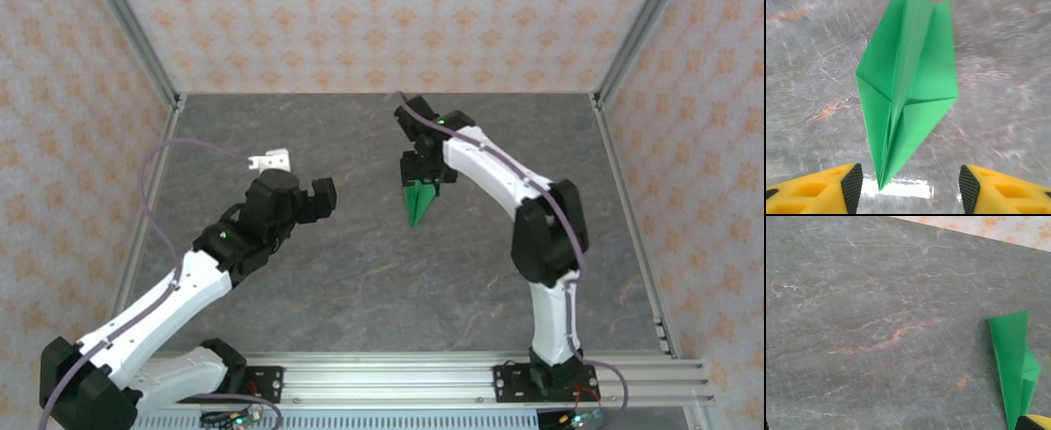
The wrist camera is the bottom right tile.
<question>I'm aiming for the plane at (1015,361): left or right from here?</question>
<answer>Right</answer>
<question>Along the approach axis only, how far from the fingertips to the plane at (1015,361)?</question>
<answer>22.6 cm</answer>
